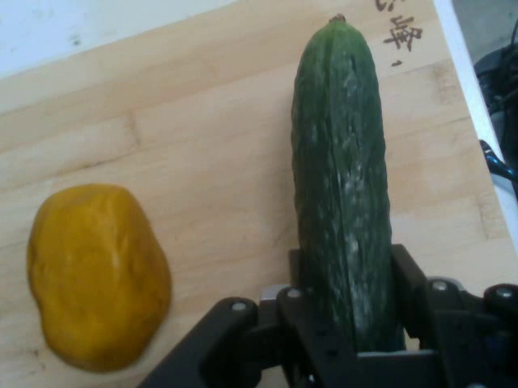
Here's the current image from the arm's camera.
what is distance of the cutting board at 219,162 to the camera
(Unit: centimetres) 27.3 cm
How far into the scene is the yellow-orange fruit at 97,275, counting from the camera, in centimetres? 22.4 cm
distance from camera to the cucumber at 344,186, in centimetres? 16.5 cm
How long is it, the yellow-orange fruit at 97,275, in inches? 3.6 in
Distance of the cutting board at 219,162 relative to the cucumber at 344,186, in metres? 0.121 m
